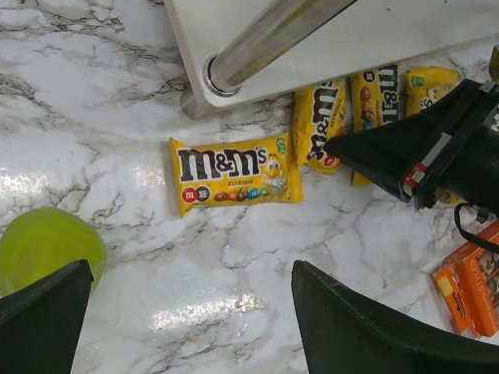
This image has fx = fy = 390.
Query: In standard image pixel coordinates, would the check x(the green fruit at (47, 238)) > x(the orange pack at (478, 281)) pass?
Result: No
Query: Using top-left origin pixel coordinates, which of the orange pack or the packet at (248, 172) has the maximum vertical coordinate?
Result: The orange pack
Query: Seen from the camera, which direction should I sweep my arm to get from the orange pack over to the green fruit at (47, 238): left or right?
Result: Left
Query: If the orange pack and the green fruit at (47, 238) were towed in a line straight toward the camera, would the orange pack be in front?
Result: No
